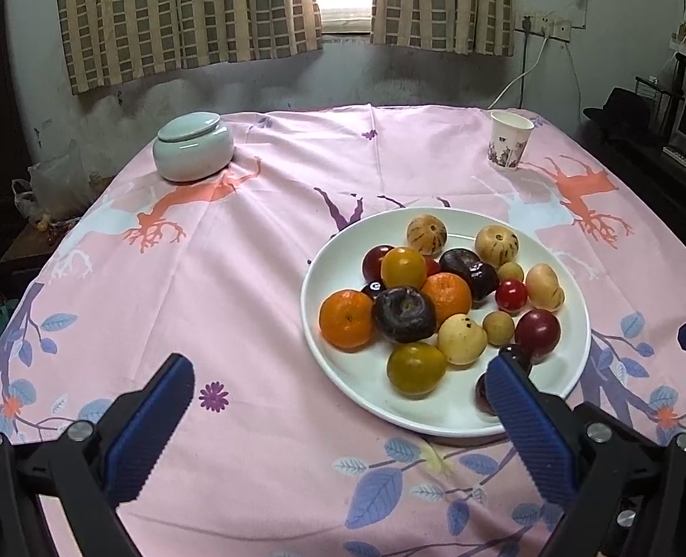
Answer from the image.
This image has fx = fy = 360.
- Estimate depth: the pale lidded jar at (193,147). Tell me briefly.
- 48.8 cm or so.
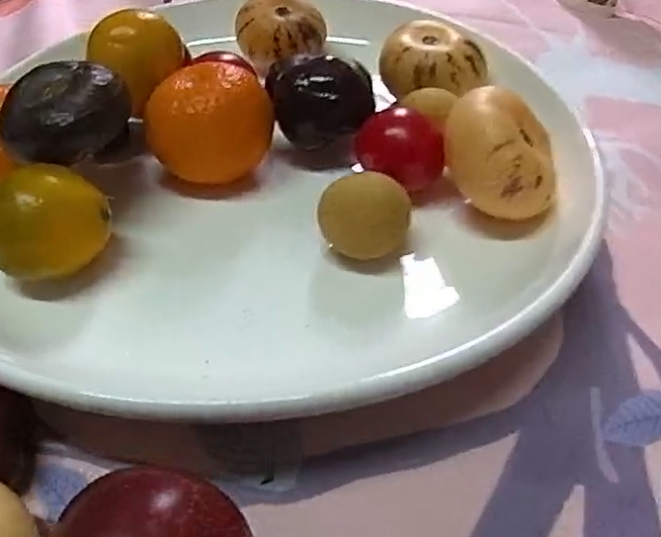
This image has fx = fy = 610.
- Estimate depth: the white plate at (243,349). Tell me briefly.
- 16.5 cm or so.
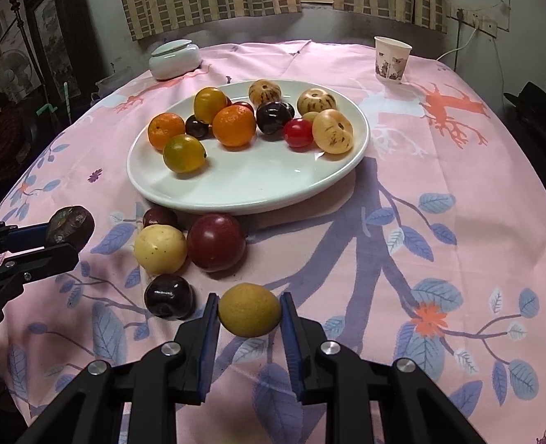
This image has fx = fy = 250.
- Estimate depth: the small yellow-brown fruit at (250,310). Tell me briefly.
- 10.3 cm or so.
